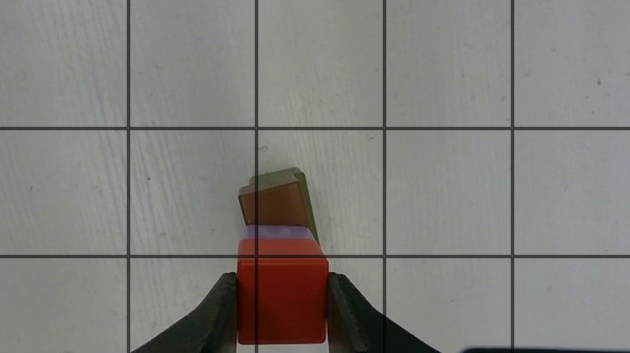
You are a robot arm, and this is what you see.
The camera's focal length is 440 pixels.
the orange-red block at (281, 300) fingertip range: 1 centimeter
